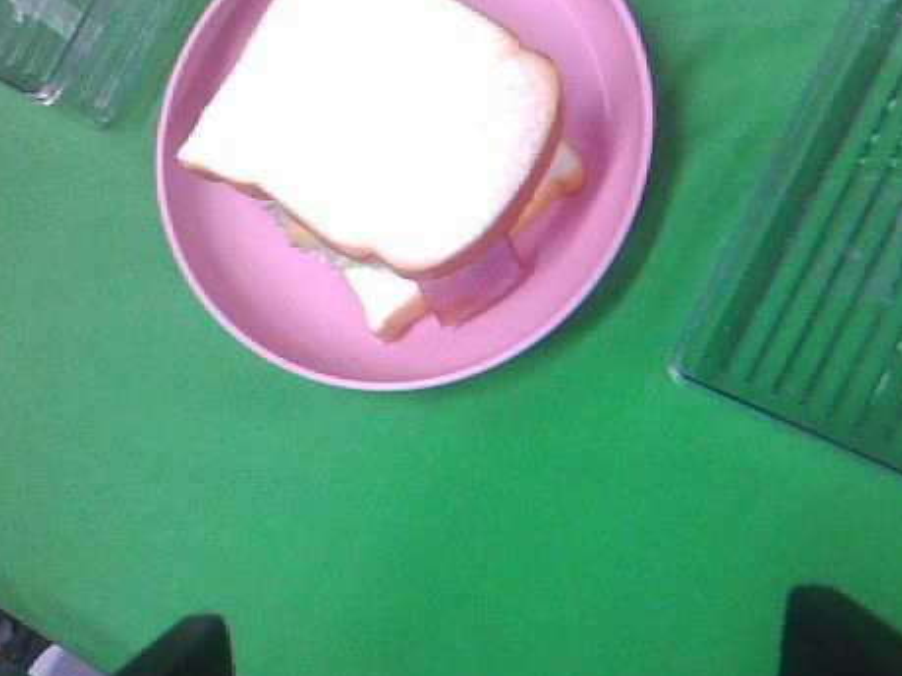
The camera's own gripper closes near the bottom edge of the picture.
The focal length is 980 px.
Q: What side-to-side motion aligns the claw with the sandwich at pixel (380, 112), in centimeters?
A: About 3.5 centimeters left.
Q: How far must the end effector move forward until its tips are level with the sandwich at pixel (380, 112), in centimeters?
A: 29.4 centimeters more.
